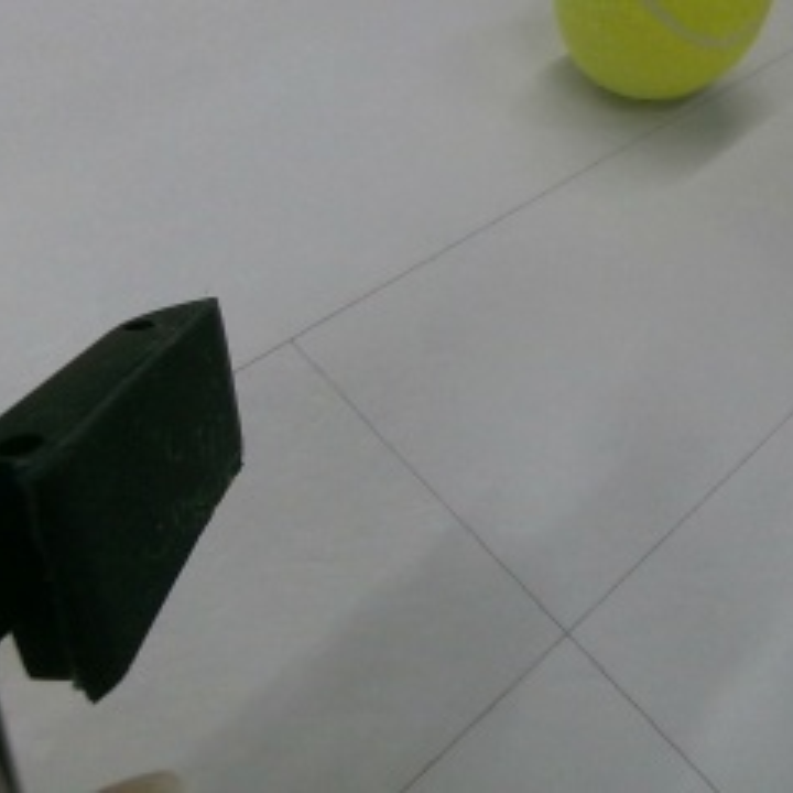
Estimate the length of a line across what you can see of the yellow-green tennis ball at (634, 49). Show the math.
Actual size ~ 5.3 cm
Endpoints: (569, 49), (748, 49)
Size in pixels = 748 - 569 = 179 px
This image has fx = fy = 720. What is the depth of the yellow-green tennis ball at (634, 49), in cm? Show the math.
Distance from the camera = focal length * actual size / size in pixels = 720 * 5.3 / 179 = 21.3 cm
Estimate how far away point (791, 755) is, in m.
0.12
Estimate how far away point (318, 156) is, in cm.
20.8
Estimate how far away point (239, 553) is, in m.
0.14
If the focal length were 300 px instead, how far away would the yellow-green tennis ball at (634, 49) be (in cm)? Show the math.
Distance from the camera = focal length * actual size / size in pixels = 300 * 5.3 / 179 = 8.9 cm
